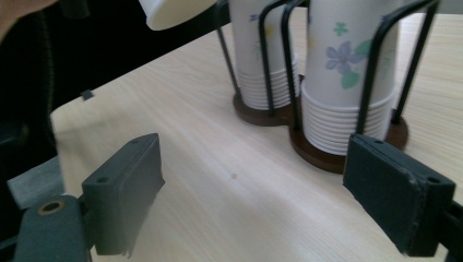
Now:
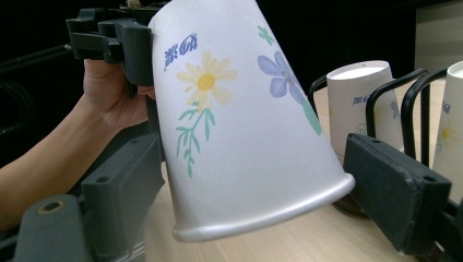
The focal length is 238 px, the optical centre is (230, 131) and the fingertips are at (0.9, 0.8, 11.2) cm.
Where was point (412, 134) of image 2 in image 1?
[289, 47]
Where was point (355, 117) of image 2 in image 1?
[252, 35]
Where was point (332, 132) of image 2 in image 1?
[236, 50]
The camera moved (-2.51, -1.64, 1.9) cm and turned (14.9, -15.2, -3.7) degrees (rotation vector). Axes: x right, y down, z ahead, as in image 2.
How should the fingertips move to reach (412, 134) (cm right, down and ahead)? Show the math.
In image 1: (289, 47)
Lens distortion: small
Without the rotation = (289, 47) rotated by (-14.9, 15.2, 3.7) degrees = (361, 113)
Shift in x = 361 - 412 = -51 px
Pixels from centre = 361 - 230 = 131 px
Depth = (focal length * move right - pixels from centre * move ahead) / shift = (238 * (-2.51) - 131 * 1.9) / (-51) = (-597.38 - 248.9) / (-51) = -846.28 / (-51) = 16.6 cm
Right of the camera = (x - centre x) * depth / focal length = (412 - 230) * 16.6 / 238 = 12.7 cm
Down from the camera = (y - centre y) * depth / focal length = (134 - 131) * 16.6 / 238 = 0.2 cm
From the fingertips = (right, down, depth) - fingertips = (12.7, 0.2, 16.6) - (0.9, 0.8, 11.2) = (11.8, -0.6, 5.4) cm
Is that point where the fingertips would close? no
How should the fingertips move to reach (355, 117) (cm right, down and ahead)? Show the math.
In image 1: (252, 35)
Lens distortion: small
Without the rotation = (252, 35) rotated by (-14.9, 15.2, 3.7) degrees = (320, 102)
Shift in x = 320 - 355 = -35 px
Pixels from centre = 320 - 230 = 90 px
Depth = (focal length * move right - pixels from centre * move ahead) / shift = (238 * (-2.51) - 90 * 1.9) / (-35) = (-597.38 - 171) / (-35) = -768.38 / (-35) = 22.0 cm
Right of the camera = (x - centre x) * depth / focal length = (355 - 230) * 22.0 / 238 = 11.6 cm
Down from the camera = (y - centre y) * depth / focal length = (117 - 131) * 22.0 / 238 = -1.3 cm
From the fingertips = (right, down, depth) - fingertips = (11.6, -1.3, 22.0) - (0.9, 0.8, 11.2) = (10.7, -2.1, 10.8) cm
Is that point where the fingertips would close? no
